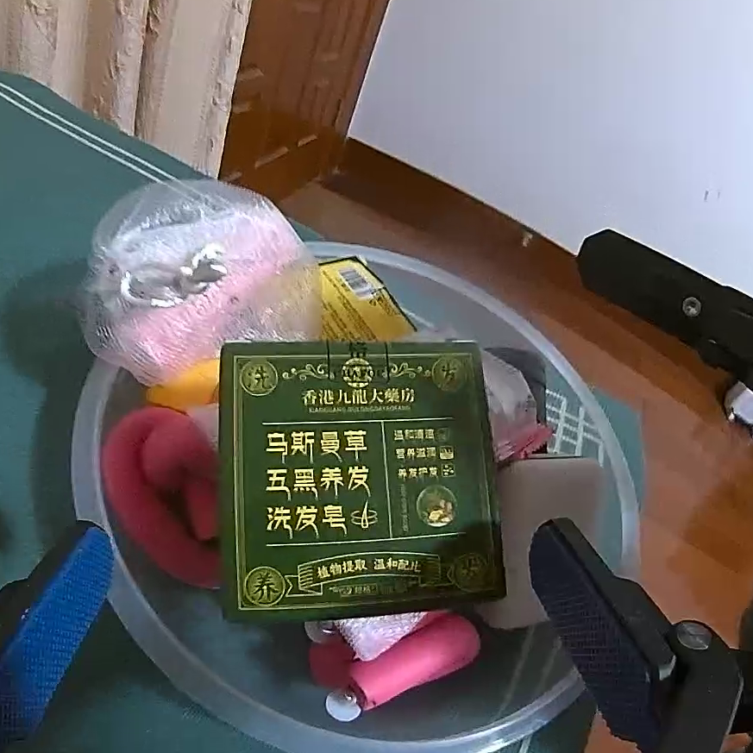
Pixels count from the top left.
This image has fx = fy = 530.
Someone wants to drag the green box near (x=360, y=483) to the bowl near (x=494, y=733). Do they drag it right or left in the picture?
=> right
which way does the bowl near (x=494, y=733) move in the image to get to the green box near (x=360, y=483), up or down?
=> up
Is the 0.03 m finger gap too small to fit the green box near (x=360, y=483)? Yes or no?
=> yes
